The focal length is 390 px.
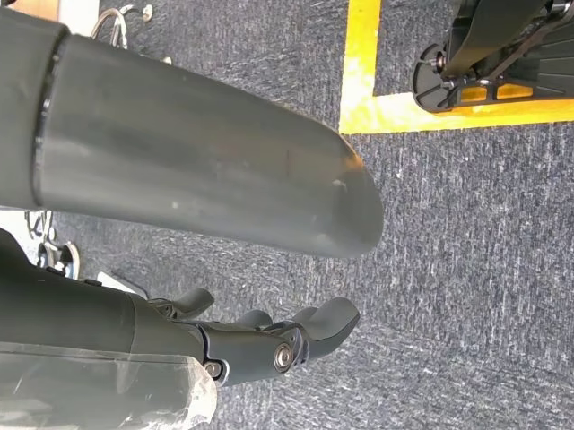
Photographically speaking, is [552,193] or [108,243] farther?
[108,243]

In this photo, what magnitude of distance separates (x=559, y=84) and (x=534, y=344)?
0.338 metres

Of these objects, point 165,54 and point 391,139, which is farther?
point 165,54

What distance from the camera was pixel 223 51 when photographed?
937 millimetres

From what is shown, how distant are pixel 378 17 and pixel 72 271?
4.468ft

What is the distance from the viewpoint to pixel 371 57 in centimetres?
69.5

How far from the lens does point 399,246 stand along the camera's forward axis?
25.97 inches

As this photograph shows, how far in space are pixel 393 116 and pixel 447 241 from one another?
0.224 metres

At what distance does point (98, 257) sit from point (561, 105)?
137.5cm

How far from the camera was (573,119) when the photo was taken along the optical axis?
0.521 meters

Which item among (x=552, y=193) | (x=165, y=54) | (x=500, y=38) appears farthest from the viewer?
(x=165, y=54)

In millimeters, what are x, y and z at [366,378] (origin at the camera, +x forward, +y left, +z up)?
(693, -139, -290)

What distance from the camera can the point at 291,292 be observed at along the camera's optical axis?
0.804 metres

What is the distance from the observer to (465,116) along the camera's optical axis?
599 mm

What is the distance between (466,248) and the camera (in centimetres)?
59.7

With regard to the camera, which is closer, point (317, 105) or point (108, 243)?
point (317, 105)

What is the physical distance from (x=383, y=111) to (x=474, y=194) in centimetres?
20.5

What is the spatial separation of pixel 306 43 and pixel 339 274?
462 mm

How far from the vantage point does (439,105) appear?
606mm

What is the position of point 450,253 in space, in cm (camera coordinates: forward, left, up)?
(61.1, -24.7, -5.8)

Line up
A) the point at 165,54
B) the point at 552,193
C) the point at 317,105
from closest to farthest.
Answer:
the point at 552,193
the point at 317,105
the point at 165,54

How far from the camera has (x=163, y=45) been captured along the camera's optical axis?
3.619ft

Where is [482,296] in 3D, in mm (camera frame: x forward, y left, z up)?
(583, -280, -118)
